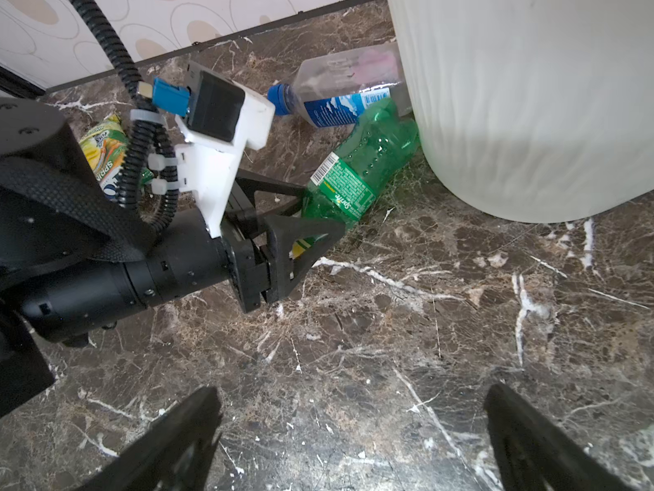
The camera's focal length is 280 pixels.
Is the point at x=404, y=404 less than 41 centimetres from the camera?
Yep.
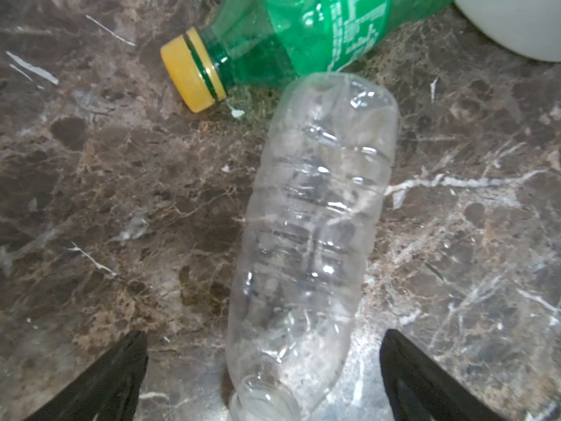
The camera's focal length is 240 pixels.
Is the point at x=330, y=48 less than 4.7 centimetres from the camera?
Nope.
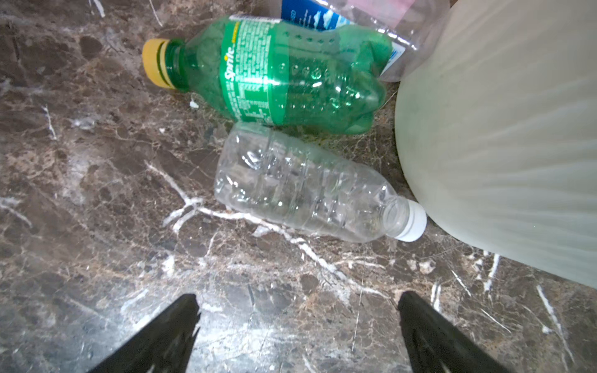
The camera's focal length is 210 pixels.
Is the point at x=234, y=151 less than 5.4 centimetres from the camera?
Nope.
